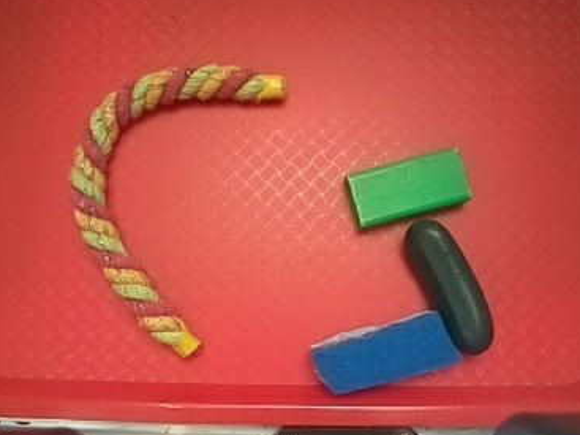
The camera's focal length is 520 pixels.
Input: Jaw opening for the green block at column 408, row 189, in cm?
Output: Around 2.9 centimeters.
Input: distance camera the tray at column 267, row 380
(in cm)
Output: Around 27.7 centimeters.
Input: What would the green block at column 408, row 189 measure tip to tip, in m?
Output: Around 0.062 meters.
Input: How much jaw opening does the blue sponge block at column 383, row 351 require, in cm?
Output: Around 2.9 centimeters.
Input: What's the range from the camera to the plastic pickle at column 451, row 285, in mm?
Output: Around 252 millimeters.
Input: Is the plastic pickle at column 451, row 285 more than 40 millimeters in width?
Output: No.
